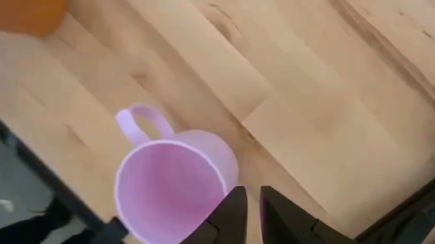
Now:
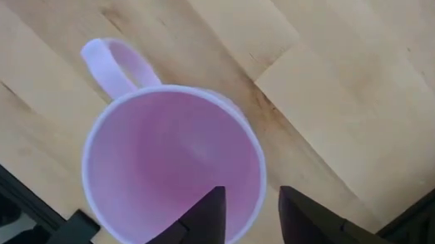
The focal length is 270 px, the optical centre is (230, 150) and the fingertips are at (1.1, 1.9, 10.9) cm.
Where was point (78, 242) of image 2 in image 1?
[113, 241]
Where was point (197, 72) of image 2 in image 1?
[198, 116]
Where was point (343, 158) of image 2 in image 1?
[314, 180]
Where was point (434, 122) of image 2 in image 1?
[389, 153]
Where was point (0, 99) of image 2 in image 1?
[64, 137]
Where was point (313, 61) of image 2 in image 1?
[285, 107]
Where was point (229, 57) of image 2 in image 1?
[221, 105]
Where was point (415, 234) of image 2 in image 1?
out of view
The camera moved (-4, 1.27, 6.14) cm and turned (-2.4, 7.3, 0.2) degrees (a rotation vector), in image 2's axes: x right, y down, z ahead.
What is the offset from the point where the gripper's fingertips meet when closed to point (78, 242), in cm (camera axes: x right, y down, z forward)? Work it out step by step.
Same point in image 1: (113, 241)
Lens distortion: small
With the camera's turn undone = (113, 241) rotated by (2.4, -7.3, -0.2) degrees = (72, 235)
Shift in y = 235 − 242 = -7 px, too small to triangulate
Estimated depth ≈ 21.4 cm
Right of the camera ≈ -12.2 cm
Down from the camera ≈ 7.4 cm
From the fingertips = (right, down, depth) − fingertips = (-12.2, 7.4, 21.4) − (1.1, 1.9, 10.9) = (-13.3, 5.5, 10.5) cm
If I closed now, would that point be between the fingertips? no
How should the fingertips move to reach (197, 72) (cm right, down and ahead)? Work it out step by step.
Same point in image 1: (198, 116)
Lens distortion: small
With the camera's turn undone = (198, 116) rotated by (2.4, -7.3, -0.2) degrees = (162, 104)
Shift in x = 162 − 197 = -35 px
Pixels from centre = 162 − 230 = -68 px
Depth = (focal length × move right − pixels from centre × move ahead) ÷ shift = (270 × (-4) − (-68) × 6.14) ÷ (-35) = (-1080 − (-417.52)) ÷ (-35) = -662.48 ÷ (-35) = 18.9 cm
Right of the camera = (x − centre x) × depth ÷ focal length = (197 − 230) × 18.9 ÷ 270 = -2.3 cm
Down from the camera = (y − centre y) × depth ÷ focal length = (72 − 150) × 18.9 ÷ 270 = -5.5 cm
From the fingertips = (right, down, depth) − fingertips = (-2.3, -5.5, 18.9) − (1.1, 1.9, 10.9) = (-3.4, -7.4, 8.0) cm
If I closed now, would that point be between the fingertips? no
